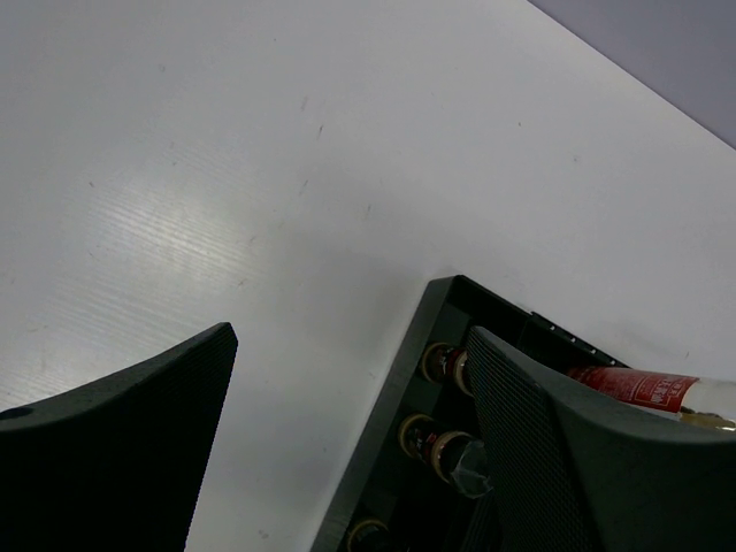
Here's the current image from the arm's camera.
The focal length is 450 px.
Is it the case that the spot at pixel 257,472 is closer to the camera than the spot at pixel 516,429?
no

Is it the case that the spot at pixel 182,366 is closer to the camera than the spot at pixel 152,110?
yes

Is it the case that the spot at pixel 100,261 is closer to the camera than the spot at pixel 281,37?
yes

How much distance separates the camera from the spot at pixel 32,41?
34.9 cm

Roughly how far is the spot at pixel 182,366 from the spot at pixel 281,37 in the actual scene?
38.9 cm

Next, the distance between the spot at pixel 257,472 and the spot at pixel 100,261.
21.2 cm

